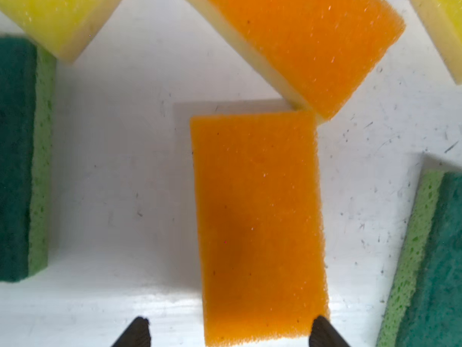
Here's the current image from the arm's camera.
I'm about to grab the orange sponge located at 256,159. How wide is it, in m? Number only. 0.067
